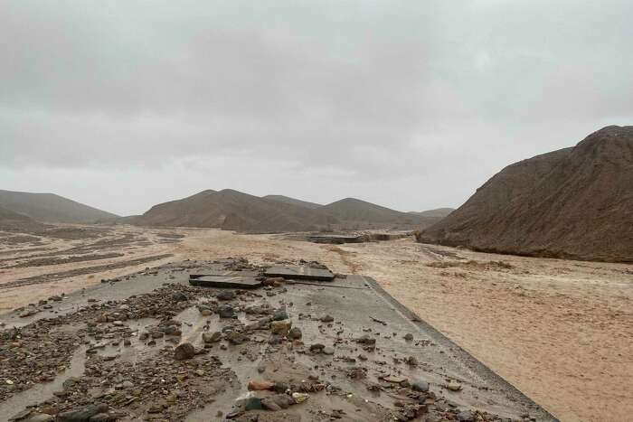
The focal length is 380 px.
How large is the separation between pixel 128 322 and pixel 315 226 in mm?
60326

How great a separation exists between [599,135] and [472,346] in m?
32.1

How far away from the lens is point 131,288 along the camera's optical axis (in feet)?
33.7

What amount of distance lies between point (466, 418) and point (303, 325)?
3741 mm

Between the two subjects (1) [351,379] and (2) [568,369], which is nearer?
(1) [351,379]

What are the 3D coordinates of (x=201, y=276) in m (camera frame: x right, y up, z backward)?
(-3.45, -1.98, -11.27)

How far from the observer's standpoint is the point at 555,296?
10.9 m

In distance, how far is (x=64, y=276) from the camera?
12555 millimetres

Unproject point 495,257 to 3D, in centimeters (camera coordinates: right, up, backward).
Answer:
(1056, -278, -2227)

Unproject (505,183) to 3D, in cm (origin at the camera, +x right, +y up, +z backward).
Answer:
(1776, 254, -3528)

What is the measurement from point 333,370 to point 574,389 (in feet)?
10.4

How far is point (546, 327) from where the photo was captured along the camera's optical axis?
7844 mm

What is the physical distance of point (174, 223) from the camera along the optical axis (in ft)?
238

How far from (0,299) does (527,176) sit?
37238 mm

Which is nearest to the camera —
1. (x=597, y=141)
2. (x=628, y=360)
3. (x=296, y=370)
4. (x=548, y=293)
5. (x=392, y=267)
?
(x=296, y=370)

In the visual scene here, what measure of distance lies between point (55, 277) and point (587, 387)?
45.9 feet

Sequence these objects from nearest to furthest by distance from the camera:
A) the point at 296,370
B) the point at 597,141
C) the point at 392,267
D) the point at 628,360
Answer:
the point at 296,370 < the point at 628,360 < the point at 392,267 < the point at 597,141

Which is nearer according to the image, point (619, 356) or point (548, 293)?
point (619, 356)

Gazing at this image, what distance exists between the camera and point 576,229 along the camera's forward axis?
22.0 m

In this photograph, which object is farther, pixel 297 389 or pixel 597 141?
pixel 597 141

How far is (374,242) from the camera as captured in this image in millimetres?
34406

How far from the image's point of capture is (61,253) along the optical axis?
20.3 metres

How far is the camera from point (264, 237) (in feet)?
125
